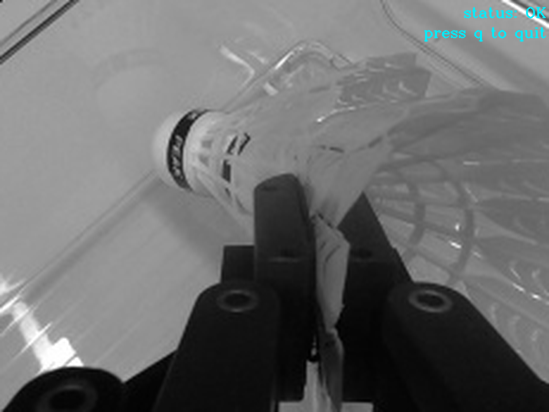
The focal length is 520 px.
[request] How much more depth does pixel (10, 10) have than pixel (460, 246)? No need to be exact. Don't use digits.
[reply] nine centimetres
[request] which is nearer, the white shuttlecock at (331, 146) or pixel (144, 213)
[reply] the white shuttlecock at (331, 146)
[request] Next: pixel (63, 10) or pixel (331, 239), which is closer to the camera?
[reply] pixel (331, 239)
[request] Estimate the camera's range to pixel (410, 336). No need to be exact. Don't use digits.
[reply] seven centimetres
